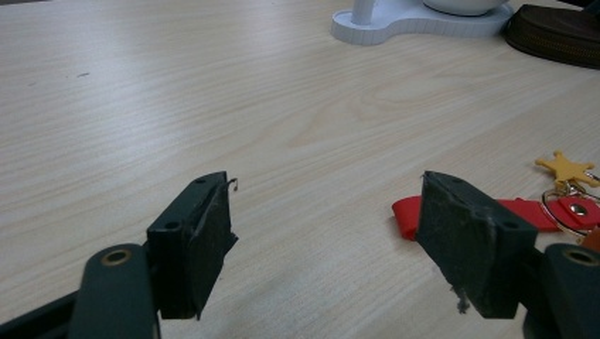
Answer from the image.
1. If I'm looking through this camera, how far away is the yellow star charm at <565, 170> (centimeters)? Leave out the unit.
17.3
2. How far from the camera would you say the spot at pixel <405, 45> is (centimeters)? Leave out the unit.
30.8
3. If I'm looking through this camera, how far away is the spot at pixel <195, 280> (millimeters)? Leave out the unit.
68
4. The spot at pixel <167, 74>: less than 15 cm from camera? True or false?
False
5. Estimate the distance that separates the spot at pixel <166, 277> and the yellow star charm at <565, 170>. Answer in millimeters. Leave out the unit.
210
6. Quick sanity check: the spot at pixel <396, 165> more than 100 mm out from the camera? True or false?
True
